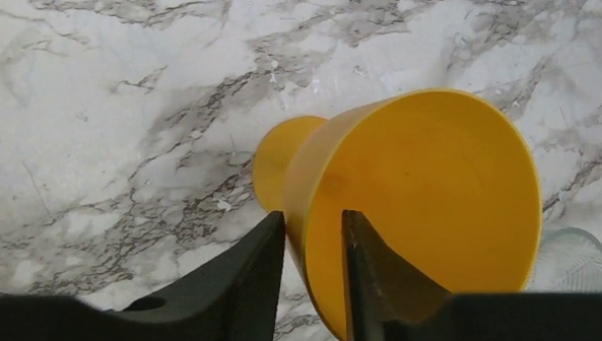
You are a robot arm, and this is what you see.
Is pixel (193,17) farther from the camera than pixel (123,327)? Answer yes or no. yes
Could you work out the distance between pixel (2,135) and pixel (193,17)? ~12.2 cm
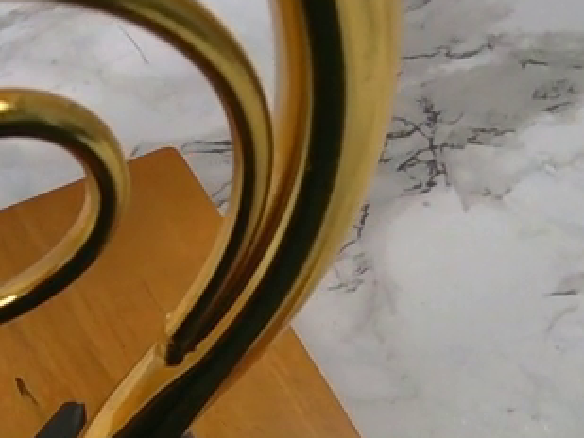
Is pixel (407,204) farther from the camera than pixel (310,102)? Answer yes or no. yes
Could you work out the distance between pixel (310,102) and pixel (388,29)? ~0.9 cm
